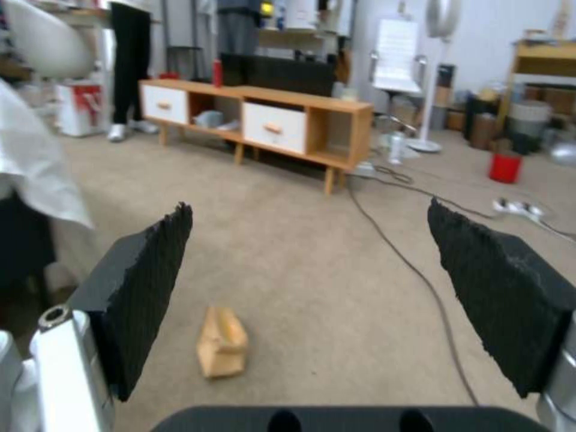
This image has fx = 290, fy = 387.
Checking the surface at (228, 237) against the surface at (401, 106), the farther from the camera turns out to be the surface at (401, 106).
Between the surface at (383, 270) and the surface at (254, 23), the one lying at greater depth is the surface at (254, 23).
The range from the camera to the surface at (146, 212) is 1.39 meters.
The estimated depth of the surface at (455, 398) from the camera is 0.71 meters.
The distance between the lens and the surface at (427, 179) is 2.04 meters.
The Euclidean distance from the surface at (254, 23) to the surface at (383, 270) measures 2.02 meters.
